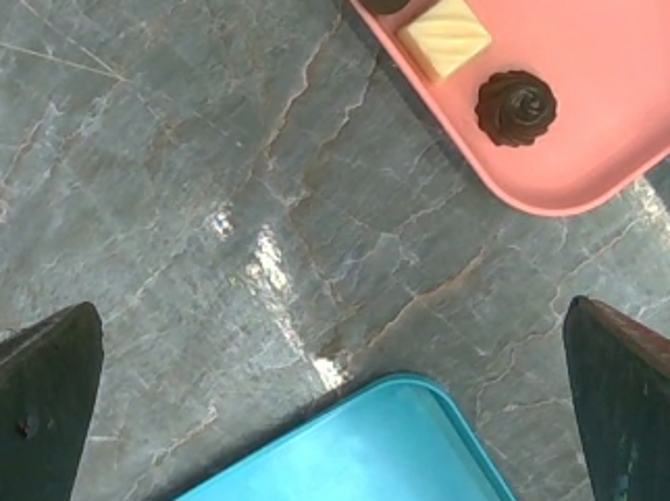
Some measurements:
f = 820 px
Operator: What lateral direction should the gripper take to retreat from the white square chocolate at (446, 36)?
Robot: Left
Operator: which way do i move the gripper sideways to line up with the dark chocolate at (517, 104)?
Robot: Right
